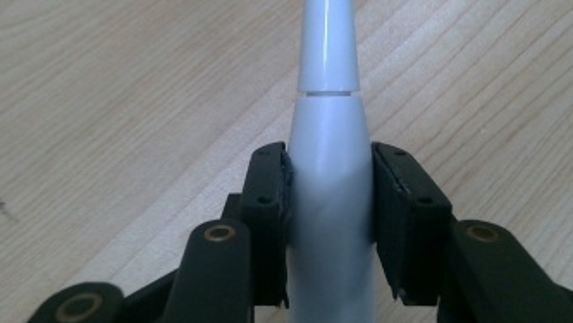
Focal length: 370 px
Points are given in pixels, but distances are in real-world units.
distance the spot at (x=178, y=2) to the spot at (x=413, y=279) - 5.4 in.
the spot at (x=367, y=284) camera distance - 3.8 in.
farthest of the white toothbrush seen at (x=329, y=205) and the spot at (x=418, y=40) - The spot at (x=418, y=40).
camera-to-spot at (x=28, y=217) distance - 5.9 in.
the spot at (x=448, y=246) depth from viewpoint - 2.9 in.
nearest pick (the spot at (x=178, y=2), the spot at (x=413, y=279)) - The spot at (x=413, y=279).
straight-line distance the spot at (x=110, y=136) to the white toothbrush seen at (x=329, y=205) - 4.0 in.
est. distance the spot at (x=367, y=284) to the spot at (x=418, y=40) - 3.8 in.
